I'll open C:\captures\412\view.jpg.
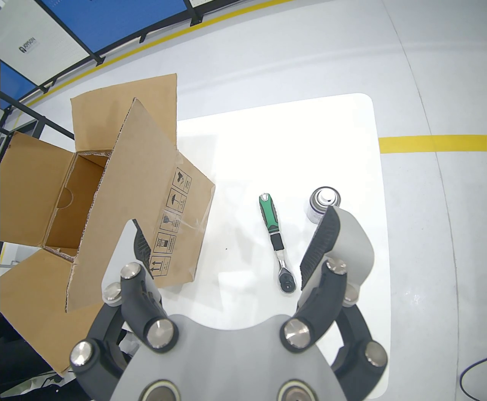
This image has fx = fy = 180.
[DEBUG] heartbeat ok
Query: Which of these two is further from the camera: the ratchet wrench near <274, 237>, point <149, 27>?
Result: point <149, 27>
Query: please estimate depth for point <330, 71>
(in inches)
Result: 45.8 in
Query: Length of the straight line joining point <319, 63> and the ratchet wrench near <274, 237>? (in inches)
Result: 55.5 in
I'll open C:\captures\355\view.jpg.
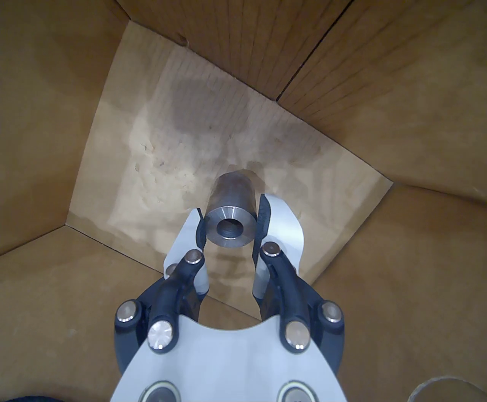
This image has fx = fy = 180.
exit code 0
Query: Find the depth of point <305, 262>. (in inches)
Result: 8.1 in
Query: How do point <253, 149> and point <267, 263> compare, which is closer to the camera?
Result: point <267, 263>
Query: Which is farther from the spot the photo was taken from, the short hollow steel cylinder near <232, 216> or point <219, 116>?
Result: point <219, 116>
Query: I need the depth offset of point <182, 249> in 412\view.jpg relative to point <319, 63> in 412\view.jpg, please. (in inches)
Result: -33.6 in
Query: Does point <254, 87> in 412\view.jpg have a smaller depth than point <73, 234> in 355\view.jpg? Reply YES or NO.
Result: NO
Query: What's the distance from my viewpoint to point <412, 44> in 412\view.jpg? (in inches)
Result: 40.7 in
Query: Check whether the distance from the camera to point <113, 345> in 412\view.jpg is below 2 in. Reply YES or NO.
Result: NO
